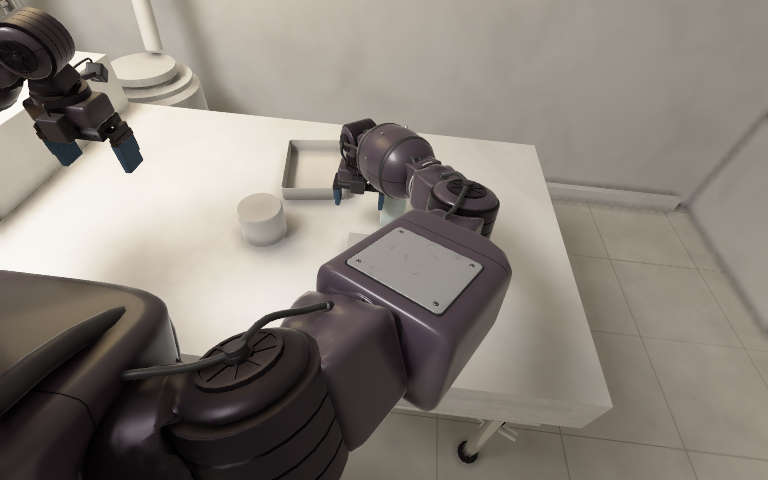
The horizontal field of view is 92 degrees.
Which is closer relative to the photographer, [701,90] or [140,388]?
[140,388]

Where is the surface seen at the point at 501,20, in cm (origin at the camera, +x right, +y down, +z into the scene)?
(51.6, -96.4, 164.3)

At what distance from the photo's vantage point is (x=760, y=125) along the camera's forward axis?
184.7 cm

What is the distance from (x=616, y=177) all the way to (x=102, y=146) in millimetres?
2449

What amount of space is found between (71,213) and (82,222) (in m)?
0.05

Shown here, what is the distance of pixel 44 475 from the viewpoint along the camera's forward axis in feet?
0.62

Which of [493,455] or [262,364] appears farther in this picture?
[493,455]

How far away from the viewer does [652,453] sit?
1337 millimetres

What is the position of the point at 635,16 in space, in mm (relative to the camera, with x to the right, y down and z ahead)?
(1063, -945, 1582)

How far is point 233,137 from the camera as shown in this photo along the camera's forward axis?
1254 millimetres

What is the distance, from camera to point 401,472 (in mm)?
1253

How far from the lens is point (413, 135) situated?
65.2 centimetres

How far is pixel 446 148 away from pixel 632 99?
1208 mm

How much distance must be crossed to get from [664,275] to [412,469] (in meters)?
1.59

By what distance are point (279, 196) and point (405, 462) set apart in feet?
3.21

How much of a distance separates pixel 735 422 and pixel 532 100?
5.214 ft

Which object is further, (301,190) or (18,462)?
(301,190)

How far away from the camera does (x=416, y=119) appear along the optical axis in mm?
2032

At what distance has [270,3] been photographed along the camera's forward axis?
5.534ft

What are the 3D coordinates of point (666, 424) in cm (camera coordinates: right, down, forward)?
(106.3, 69.4, 140.8)

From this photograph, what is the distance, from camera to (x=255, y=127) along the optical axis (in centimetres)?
130.2

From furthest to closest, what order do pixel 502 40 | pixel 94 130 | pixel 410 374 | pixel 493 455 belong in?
pixel 502 40, pixel 493 455, pixel 94 130, pixel 410 374

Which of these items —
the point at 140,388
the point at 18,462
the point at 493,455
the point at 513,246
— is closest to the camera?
the point at 18,462
